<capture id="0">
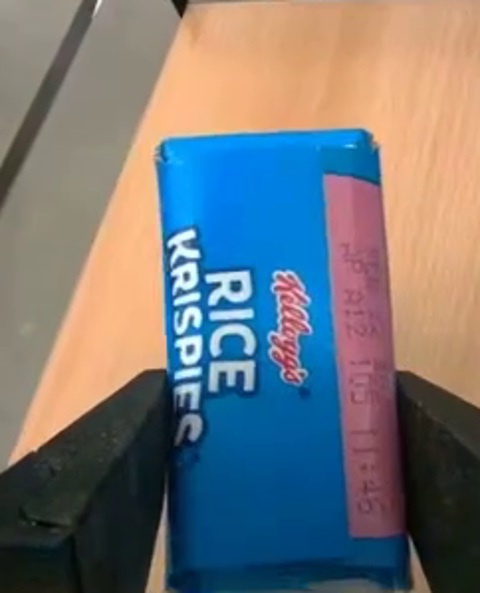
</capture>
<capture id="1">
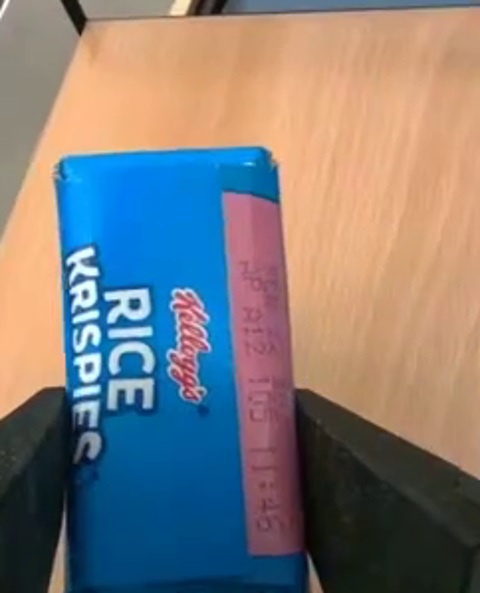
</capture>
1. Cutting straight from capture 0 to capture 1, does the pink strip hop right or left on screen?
left
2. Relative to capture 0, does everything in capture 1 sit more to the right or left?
left
